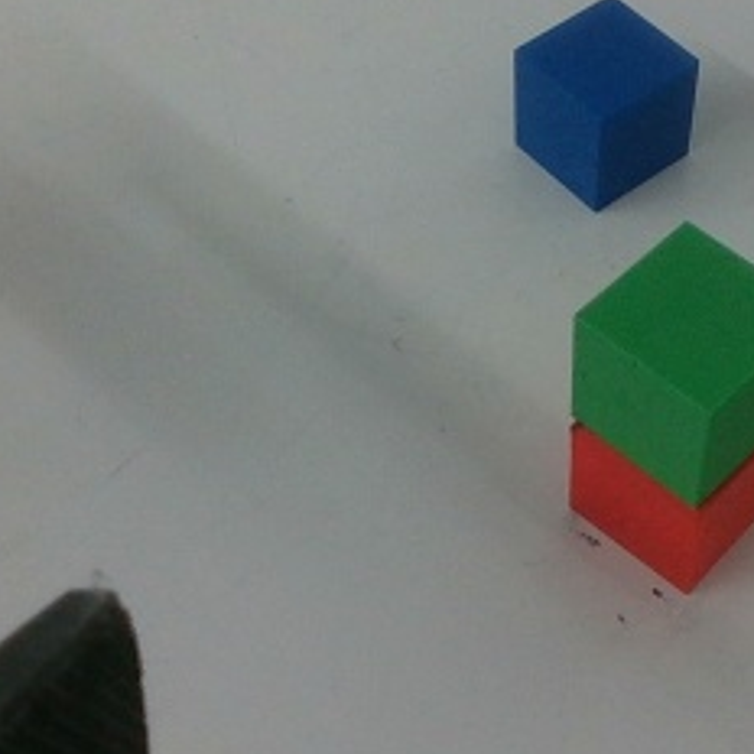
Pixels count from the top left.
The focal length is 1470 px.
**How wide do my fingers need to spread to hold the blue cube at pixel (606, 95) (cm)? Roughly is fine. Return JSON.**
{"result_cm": 7}

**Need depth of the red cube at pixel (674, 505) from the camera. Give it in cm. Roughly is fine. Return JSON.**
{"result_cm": 44}

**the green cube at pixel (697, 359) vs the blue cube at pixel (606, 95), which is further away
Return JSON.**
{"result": "blue cube"}

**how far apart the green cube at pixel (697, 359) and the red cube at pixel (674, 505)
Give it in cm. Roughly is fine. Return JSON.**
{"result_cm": 6}

